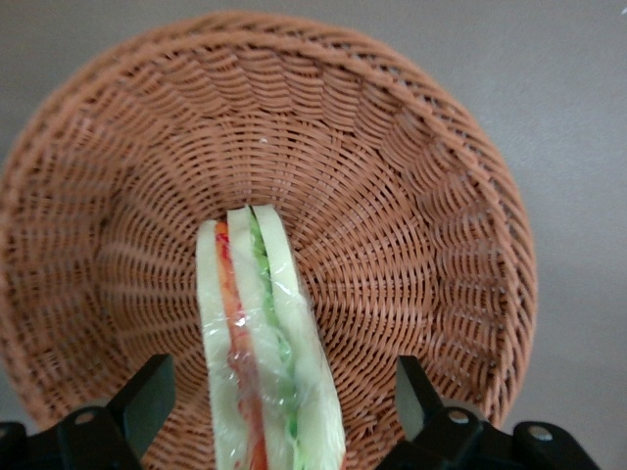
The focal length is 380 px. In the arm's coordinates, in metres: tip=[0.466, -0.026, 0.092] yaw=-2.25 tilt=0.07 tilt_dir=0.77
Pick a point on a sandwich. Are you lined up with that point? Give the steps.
Sandwich: at (264, 343)
Spot straight below the gripper: (288, 359)
Error right in the image ~ -0.011 m
Error up in the image ~ 0.005 m
Image right, in the arm's axes = (cos(yaw), sin(yaw)) = (cos(-2.25), sin(-2.25)) = (-0.628, -0.778)
Image up, in the arm's axes = (-sin(yaw), cos(yaw)) = (0.778, -0.628)
Move = error right * image right + error up * image up = -0.011 * (-0.628, -0.778) + 0.005 * (0.778, -0.628) = (0.011, 0.005) m
Target = tip + move = (0.466, -0.026) + (0.011, 0.005) = (0.477, -0.021) m
Distance to move = sqrt(0.011**2 + 0.005**2) = 0.012 m
Lined up (within 0.02 m)? 0.012 < 0.02, so yes
